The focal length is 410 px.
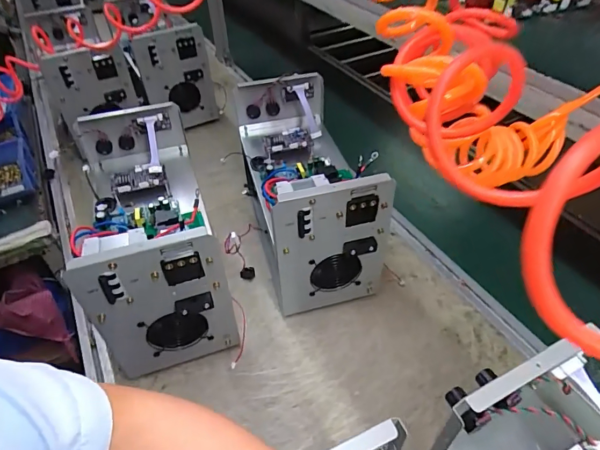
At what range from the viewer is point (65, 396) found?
0.261 meters

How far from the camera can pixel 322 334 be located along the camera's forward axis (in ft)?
2.339

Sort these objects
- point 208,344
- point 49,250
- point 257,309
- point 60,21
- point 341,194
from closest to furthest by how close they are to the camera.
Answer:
point 341,194, point 208,344, point 257,309, point 49,250, point 60,21

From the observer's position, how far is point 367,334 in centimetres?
71.1

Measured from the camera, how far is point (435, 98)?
228mm

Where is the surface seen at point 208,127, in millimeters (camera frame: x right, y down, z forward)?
(-262, -280, 1177)

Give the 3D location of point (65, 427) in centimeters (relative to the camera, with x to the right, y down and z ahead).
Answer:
(-14.1, 12.2, 24.7)

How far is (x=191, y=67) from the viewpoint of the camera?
1064 millimetres

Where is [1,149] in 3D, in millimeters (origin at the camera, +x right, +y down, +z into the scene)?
(-732, -185, 1008)

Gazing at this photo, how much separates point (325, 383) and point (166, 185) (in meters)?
0.430

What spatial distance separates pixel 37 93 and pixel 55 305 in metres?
0.834

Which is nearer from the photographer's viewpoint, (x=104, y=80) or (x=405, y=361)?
(x=405, y=361)

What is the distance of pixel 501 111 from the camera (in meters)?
0.285

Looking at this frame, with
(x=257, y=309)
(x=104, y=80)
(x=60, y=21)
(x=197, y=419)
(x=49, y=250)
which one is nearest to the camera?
(x=197, y=419)

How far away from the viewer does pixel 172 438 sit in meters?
0.272

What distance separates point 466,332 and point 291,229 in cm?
37.1

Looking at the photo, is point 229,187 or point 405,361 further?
point 229,187

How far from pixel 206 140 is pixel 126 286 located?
71.1cm

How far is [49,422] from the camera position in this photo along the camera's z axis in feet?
0.795

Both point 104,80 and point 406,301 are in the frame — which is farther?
point 104,80

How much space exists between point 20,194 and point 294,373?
746mm

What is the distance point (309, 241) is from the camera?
608 millimetres
